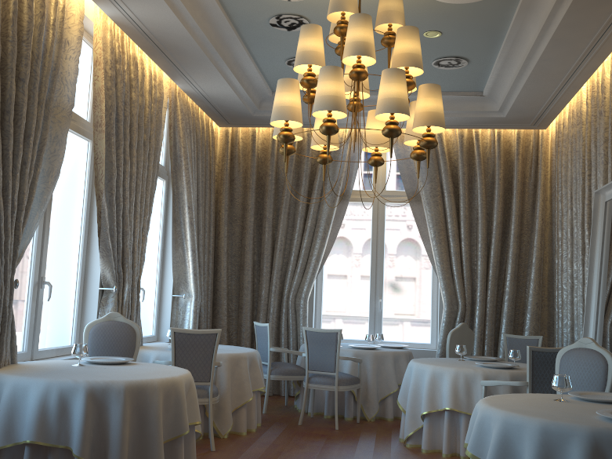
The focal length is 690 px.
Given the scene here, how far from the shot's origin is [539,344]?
867 centimetres

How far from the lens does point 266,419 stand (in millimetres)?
8284

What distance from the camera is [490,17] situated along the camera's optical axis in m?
6.99

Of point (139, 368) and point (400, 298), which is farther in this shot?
point (400, 298)

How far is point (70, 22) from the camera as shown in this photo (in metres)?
6.27

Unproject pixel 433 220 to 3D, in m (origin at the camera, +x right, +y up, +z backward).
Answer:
(1.87, 0.14, -10.23)

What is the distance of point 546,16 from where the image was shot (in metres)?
6.48

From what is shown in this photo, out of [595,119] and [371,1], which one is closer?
[371,1]

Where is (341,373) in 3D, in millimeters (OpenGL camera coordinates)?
(411, -1677, -8211)

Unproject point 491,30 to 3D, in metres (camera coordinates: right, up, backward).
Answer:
(1.96, 2.10, -7.32)

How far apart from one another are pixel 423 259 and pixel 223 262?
769 cm

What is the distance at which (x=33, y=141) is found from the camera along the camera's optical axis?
5.52 m

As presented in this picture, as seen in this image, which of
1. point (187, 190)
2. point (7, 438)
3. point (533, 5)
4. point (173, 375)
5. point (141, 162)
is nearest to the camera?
point (7, 438)

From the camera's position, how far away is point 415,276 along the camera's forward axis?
17066 millimetres

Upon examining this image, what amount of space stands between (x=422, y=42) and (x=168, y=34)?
2796mm

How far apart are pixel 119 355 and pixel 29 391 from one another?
1.76 metres

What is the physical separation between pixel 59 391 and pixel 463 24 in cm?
526

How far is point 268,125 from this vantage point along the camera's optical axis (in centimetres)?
1064

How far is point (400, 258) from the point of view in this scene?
56.3 ft

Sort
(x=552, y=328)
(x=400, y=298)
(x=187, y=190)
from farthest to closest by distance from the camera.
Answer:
(x=400, y=298), (x=552, y=328), (x=187, y=190)

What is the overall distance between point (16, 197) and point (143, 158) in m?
2.59

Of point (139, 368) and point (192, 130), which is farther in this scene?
point (192, 130)

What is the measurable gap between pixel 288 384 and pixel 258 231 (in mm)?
2559
